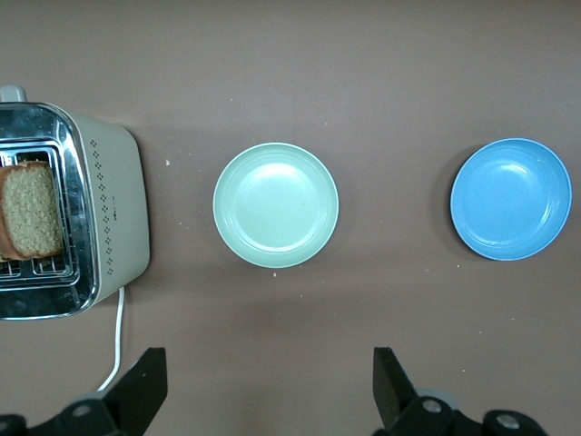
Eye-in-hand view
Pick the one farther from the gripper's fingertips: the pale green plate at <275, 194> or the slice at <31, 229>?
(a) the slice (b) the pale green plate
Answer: (b)
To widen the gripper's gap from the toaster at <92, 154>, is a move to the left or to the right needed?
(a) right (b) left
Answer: (a)
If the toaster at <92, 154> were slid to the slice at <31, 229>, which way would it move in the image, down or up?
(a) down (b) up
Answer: (a)
